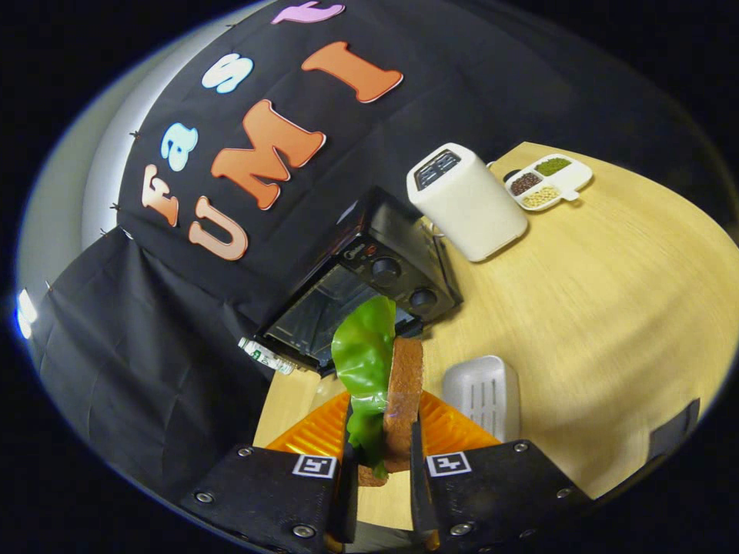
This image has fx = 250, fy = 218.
Input: So how far is the point at (271, 362) from the point at (331, 264)?
A: 9.3 in B: 20.5 in
Output: B
Input: Estimate the distance from the camera to the point at (271, 362).
A: 96.3 in B: 13.2 in C: 25.7 in D: 49.7 in
Output: C
Input: whats closer to the camera the point at (331, 264) or the point at (202, 154)
A: the point at (331, 264) B: the point at (202, 154)
Output: A
Input: Say the depth of the point at (351, 412).
A: 2.0 in B: 4.1 in
Output: B
